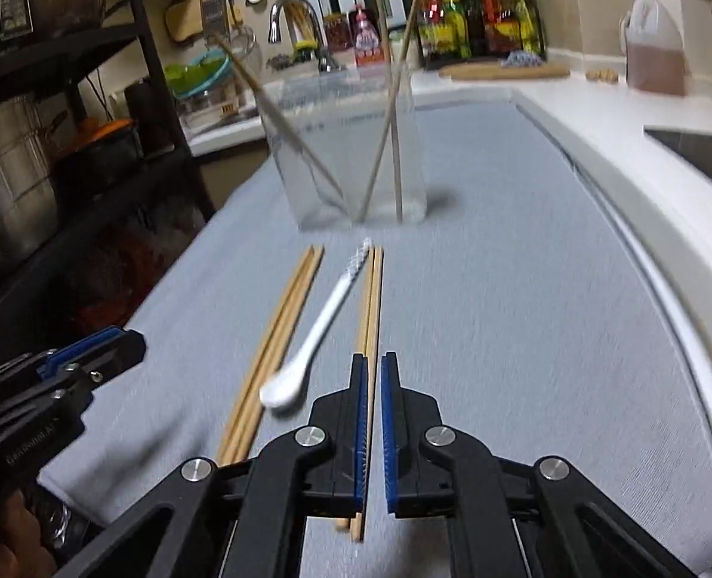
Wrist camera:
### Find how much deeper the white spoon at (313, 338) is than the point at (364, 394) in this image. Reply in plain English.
The difference in camera distance, the white spoon at (313, 338) minus the point at (364, 394), is 0.147 m.

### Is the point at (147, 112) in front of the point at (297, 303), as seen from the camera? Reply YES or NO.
NO

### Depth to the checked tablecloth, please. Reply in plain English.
I can't see the checked tablecloth here.

